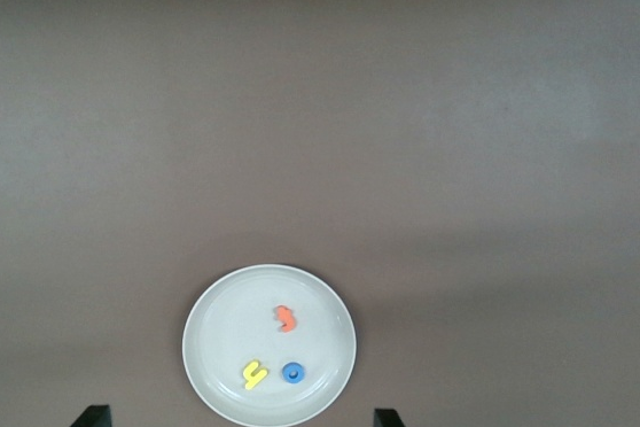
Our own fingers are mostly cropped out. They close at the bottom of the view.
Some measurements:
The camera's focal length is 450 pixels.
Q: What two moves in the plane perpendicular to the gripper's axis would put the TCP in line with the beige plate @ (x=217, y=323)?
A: The gripper should go 54 millimetres left and 59 millimetres down.
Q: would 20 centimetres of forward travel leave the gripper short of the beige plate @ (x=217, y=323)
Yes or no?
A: yes
